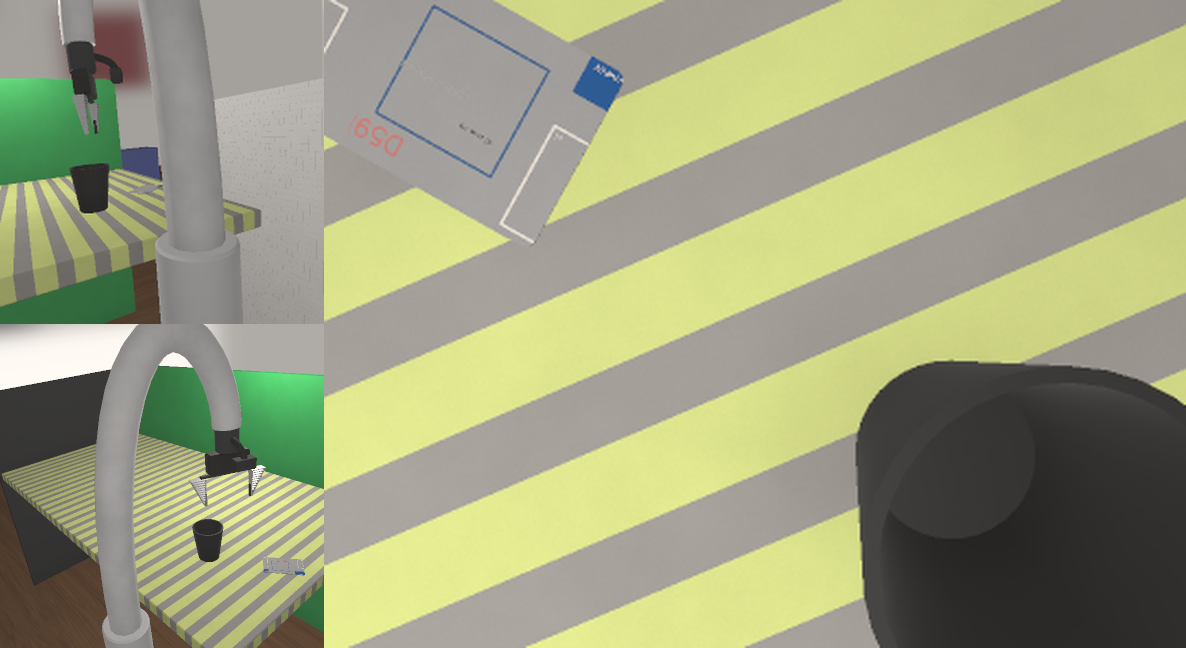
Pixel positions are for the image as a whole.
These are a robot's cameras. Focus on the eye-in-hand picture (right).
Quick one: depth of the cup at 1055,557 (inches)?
approx. 8.5 inches
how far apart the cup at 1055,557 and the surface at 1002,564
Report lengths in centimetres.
approx. 1.4 centimetres
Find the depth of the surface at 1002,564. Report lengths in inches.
approx. 8.9 inches
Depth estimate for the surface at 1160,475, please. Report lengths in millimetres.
approx. 184 millimetres
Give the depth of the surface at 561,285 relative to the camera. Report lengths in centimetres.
approx. 23.4 centimetres
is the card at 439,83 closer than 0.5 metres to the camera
yes
